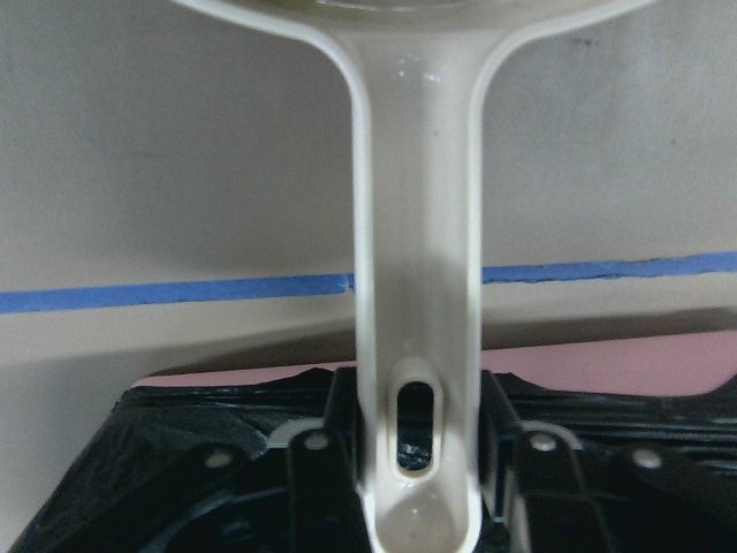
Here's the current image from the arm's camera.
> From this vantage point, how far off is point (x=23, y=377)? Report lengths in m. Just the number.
0.219
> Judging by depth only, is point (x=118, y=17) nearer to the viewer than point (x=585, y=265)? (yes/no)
Yes.
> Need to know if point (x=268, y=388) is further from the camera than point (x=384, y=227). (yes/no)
Yes.
